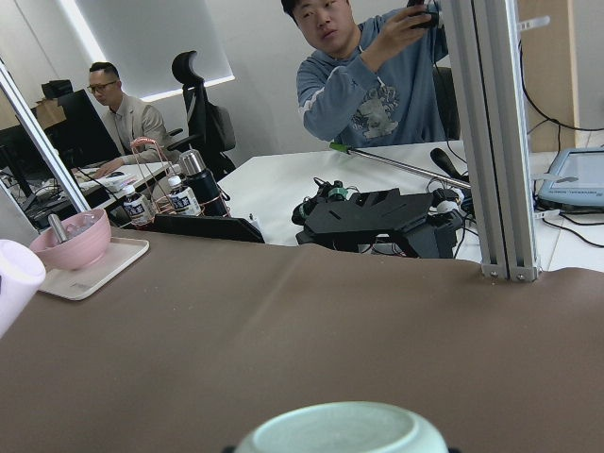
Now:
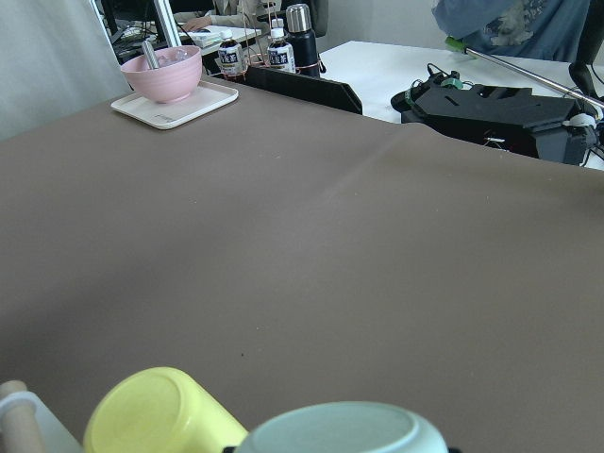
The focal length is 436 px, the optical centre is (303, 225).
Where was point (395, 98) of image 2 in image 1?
[295, 212]
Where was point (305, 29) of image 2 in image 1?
[200, 170]
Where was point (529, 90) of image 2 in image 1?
[397, 190]
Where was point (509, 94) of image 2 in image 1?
[380, 199]
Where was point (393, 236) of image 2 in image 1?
[300, 371]
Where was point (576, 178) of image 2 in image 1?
[445, 272]
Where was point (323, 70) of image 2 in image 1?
[227, 198]
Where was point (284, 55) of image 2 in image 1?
[185, 198]
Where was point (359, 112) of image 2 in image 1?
[260, 241]
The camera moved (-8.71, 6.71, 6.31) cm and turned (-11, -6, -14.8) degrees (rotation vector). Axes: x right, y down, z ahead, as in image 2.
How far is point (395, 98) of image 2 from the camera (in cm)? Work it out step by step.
In image 1: (295, 212)
Lens distortion: small
With the camera's turn undone = (295, 212) rotated by (11, 6, 14.8) degrees = (355, 132)
Parallax in x = 355 − 395 = -40 px
Pixels from centre = 355 − 303 = 52 px
Depth = (focal length × move right − pixels from centre × move ahead) / parallax = (436 × (-8.71) − 52 × 6.31) / (-40) = (-3797.56 − 328.12) / (-40) = -4125.68 / (-40) = 103.1 cm
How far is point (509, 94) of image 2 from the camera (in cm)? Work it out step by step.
In image 1: (380, 199)
Lens distortion: small
With the camera's turn undone = (380, 199) rotated by (11, 6, 14.8) degrees = (446, 140)
Parallax in x = 446 − 509 = -63 px
Pixels from centre = 446 − 303 = 143 px
Depth = (focal length × move right − pixels from centre × move ahead) / parallax = (436 × (-8.71) − 143 × 6.31) / (-63) = (-3797.56 − 902.33) / (-63) = -4699.89 / (-63) = 74.6 cm
